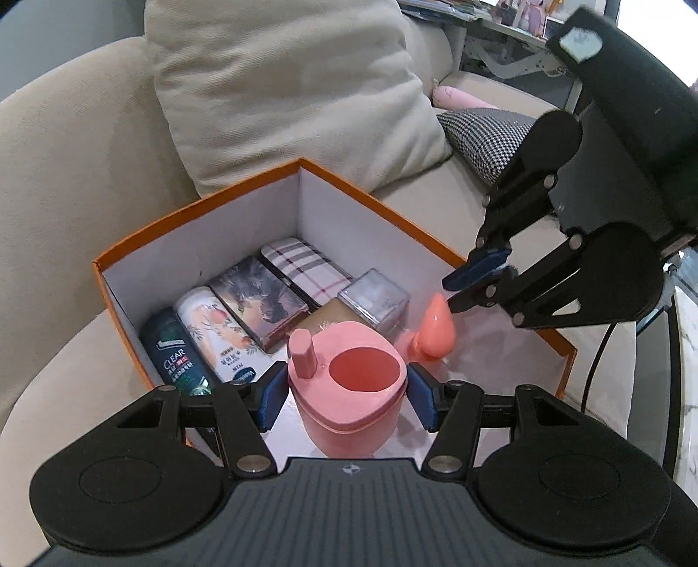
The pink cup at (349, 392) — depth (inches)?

5.0 inches

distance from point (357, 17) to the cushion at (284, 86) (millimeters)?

152 millimeters

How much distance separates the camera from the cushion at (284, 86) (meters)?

0.315 meters

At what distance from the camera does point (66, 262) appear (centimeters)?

26.7 centimeters

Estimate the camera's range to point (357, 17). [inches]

12.6 inches

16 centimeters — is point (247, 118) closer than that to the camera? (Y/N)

N

